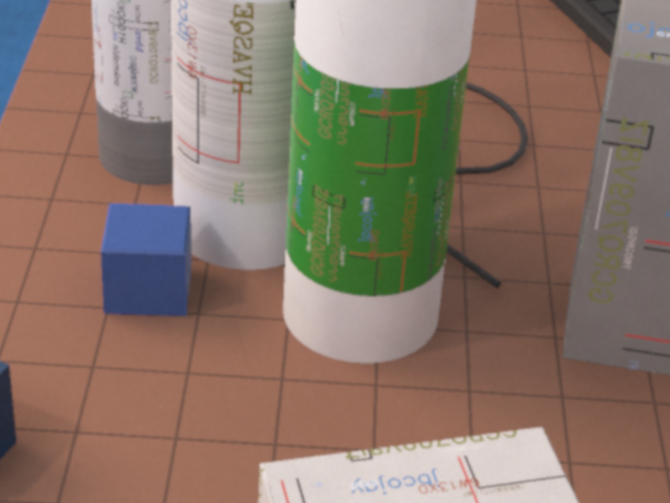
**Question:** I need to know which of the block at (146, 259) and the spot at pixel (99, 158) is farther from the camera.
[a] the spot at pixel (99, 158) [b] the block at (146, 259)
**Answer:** a

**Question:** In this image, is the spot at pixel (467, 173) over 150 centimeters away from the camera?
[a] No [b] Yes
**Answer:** a

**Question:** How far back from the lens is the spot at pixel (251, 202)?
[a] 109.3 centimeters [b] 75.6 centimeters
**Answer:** b

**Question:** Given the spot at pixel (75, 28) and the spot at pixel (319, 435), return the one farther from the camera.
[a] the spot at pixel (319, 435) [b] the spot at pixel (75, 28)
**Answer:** b

